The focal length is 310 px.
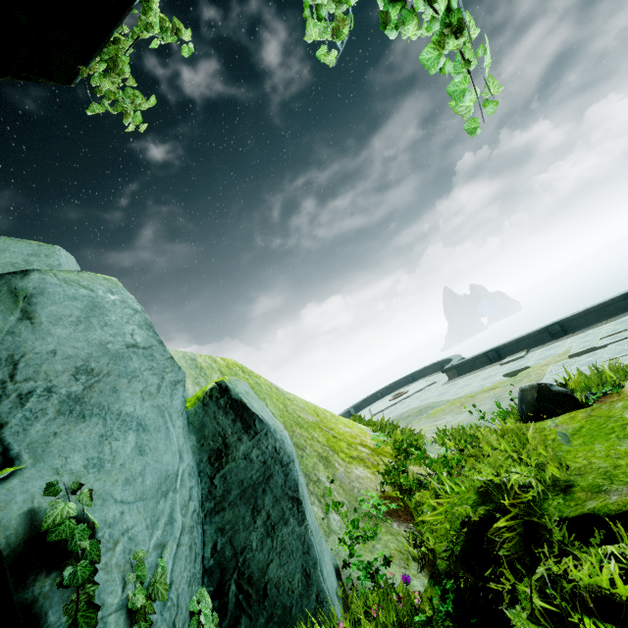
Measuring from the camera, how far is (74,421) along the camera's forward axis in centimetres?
255

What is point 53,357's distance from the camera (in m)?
2.67

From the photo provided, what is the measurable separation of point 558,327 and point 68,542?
69.3 feet

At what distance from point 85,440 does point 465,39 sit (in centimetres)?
398

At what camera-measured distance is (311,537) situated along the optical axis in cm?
339

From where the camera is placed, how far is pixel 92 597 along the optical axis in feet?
6.53

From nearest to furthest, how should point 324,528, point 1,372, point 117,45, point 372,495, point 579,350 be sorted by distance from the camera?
point 1,372, point 117,45, point 324,528, point 372,495, point 579,350

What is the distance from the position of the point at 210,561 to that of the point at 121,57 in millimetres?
5123

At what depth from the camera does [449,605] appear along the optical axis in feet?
9.90

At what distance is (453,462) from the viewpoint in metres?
5.24

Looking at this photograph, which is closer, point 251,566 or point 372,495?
point 251,566

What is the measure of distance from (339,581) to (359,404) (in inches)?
1153

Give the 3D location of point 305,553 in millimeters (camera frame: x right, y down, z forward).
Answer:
(-88, 2518, 3295)

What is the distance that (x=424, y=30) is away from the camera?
6.82ft

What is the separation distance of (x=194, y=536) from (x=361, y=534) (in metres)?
2.44

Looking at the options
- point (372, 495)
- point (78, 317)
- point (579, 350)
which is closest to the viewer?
point (78, 317)

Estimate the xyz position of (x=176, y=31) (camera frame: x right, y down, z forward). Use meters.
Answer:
(-1.31, -2.69, 2.99)

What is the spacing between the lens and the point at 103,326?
316cm

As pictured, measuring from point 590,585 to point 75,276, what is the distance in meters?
4.81

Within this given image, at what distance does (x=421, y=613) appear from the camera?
286 cm

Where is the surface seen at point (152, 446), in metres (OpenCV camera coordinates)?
(-1.51, 1.24, 2.93)

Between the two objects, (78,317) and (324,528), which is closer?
(78,317)

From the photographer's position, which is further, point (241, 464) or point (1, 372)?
point (241, 464)
